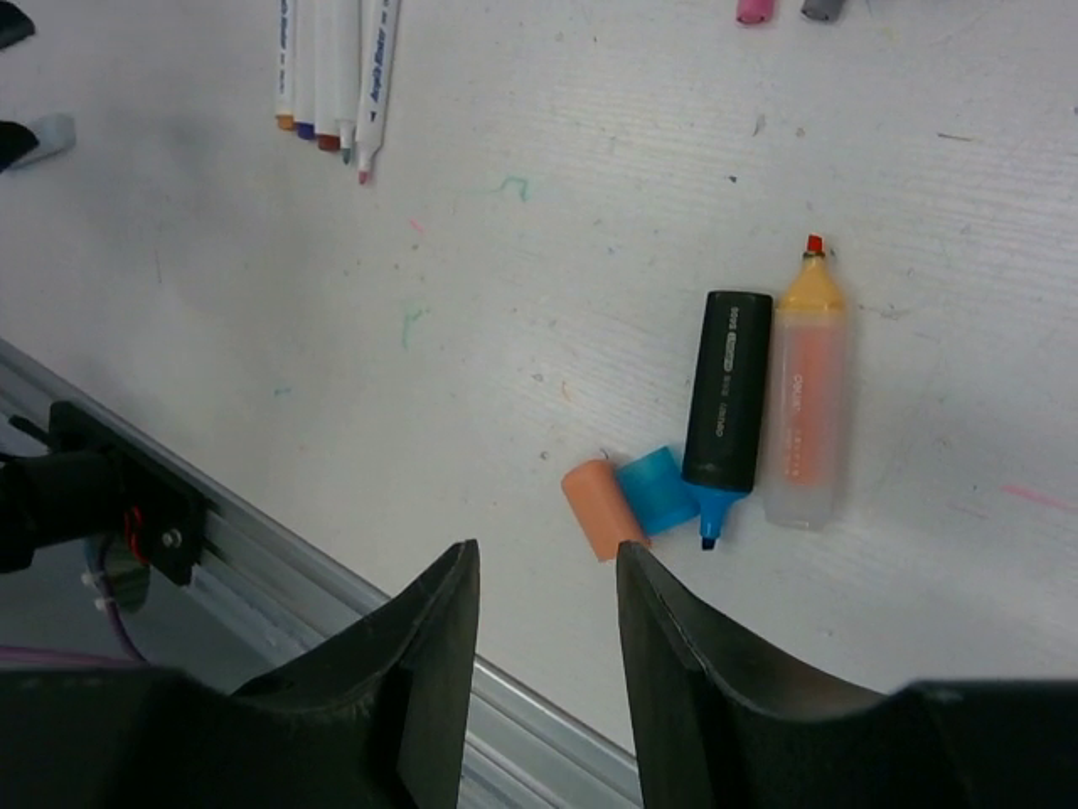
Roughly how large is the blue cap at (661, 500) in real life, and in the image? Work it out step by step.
Actual size ~ 3.0 cm
Opposite edges: (641, 459), (674, 525)
Apparent size = sqrt((674 - 641)**2 + (525 - 459)**2) = 74 px
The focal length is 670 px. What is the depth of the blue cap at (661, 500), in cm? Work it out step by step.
Depth = focal length * actual size / apparent size = 670 * 3.0 / 74 = 27.2 cm
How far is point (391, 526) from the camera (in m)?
0.358
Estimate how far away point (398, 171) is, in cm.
32.8
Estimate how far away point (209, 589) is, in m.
0.452
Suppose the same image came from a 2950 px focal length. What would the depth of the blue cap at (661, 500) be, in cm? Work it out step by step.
Depth = focal length * actual size / apparent size = 2950 * 3.0 / 74 = 119.6 cm
